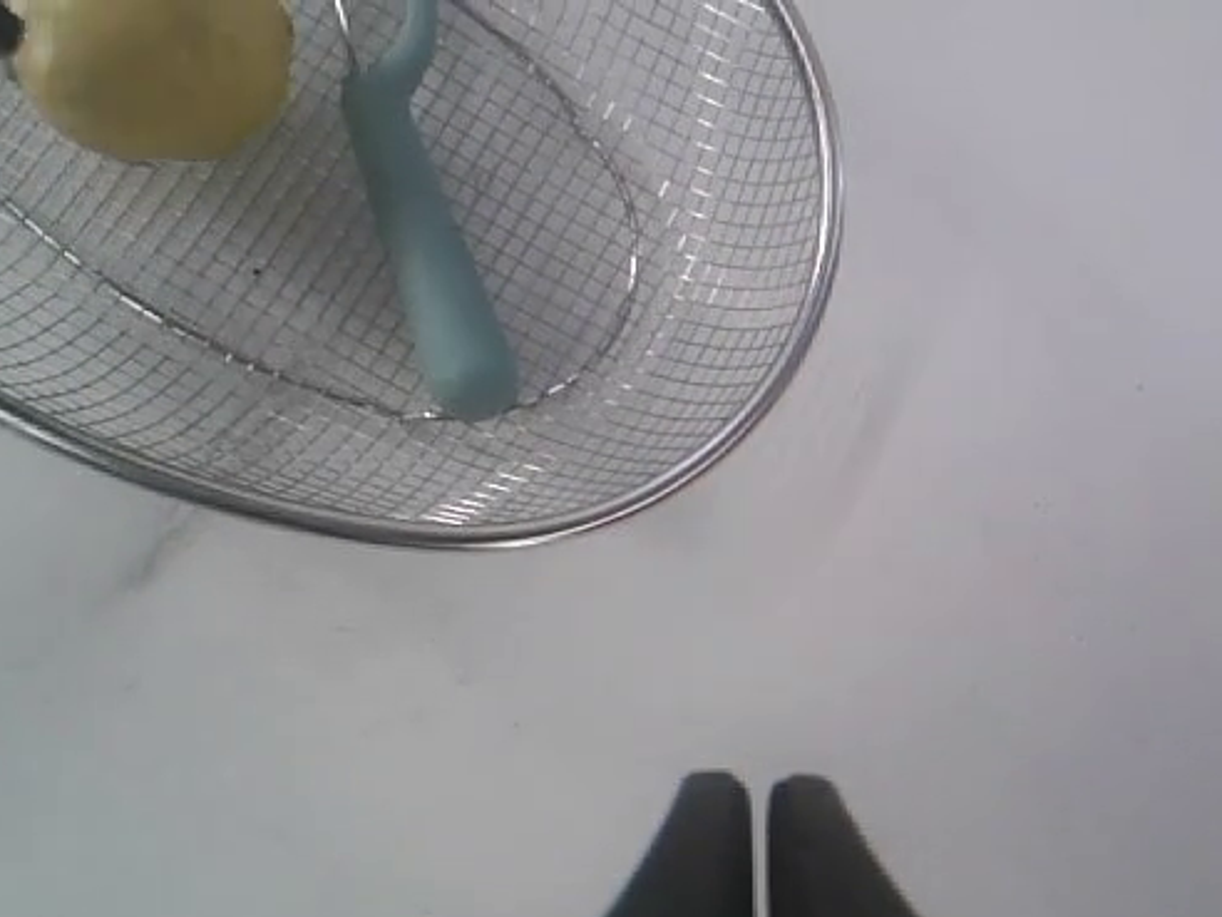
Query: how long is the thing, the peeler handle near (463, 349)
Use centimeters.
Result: About 10.2 cm.
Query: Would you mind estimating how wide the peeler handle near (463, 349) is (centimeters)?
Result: It's about 2.0 cm across.
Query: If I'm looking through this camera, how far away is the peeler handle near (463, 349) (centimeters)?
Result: The camera is 32.6 cm from the peeler handle near (463, 349).
